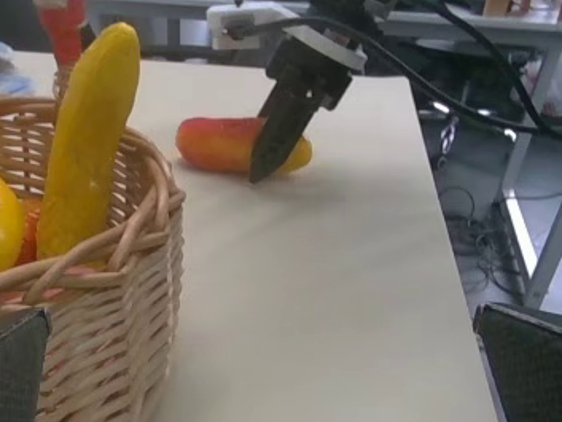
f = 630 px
### Tell me how far it is between the basket wall located at [81, 359] and the point at [39, 241].
10.1 cm

### am i right that the basket wall located at [81, 359] is further from camera than the point at [172, 324]
Yes or no?
no

### How far into the scene is the point at [437, 298], counting from the camera?
39.2 cm

### Need depth of the point at [147, 282] from the camera.
21.7 cm

### Along the optical axis, what's the offset from the point at [39, 241] to the point at [419, 371]?
5.0 cm

